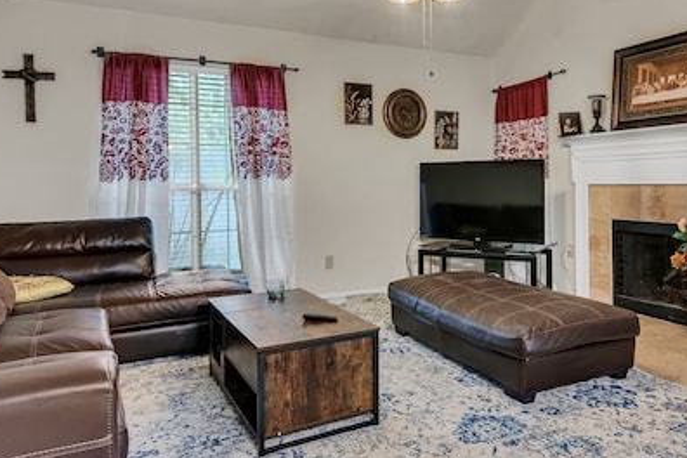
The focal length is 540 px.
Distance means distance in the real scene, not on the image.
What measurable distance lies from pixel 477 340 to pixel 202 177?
2.94 metres

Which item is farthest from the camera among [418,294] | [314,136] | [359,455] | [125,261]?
[314,136]

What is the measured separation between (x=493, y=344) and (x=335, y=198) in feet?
9.13

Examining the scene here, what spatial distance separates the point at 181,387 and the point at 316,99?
116 inches

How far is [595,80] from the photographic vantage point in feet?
14.3

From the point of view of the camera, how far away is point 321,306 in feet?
9.87

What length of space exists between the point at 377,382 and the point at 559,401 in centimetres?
95

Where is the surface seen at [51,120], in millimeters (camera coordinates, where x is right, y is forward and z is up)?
(-2199, 4452, 846)

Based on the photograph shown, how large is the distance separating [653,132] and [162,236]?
157 inches

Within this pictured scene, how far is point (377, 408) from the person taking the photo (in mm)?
2531

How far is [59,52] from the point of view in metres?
4.42

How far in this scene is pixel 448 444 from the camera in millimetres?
2306

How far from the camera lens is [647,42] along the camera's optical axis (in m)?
3.83

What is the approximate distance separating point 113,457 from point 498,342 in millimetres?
1847

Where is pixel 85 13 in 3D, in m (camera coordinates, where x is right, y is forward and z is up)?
(-1.98, 4.46, 1.70)

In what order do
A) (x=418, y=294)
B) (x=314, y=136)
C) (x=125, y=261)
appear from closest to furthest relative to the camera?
1. (x=418, y=294)
2. (x=125, y=261)
3. (x=314, y=136)

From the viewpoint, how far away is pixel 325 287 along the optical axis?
17.3 ft

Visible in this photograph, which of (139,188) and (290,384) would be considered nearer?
(290,384)

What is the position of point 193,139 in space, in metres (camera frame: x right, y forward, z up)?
(-1.24, 4.79, 0.77)

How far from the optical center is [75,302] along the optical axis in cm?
347

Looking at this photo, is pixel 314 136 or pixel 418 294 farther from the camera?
pixel 314 136

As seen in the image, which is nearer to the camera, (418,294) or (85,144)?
(418,294)

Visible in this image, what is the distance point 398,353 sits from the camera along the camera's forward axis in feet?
11.5
